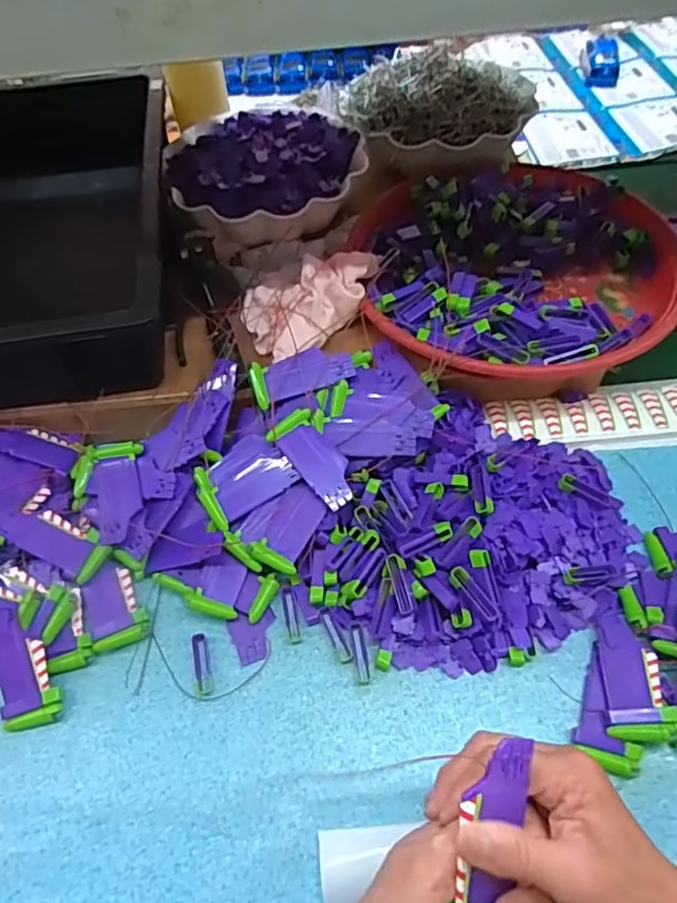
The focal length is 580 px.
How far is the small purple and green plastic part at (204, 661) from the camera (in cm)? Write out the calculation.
Edges: (198, 633), (206, 697)
Actual size ≈ 5.0 cm
Apparent size = √((206 - 198)² + (697 - 633)²) = 64 px
Distance from the camera = focal length · actual size / apparent size = 580 · 5.0 / 64 = 45.3 cm
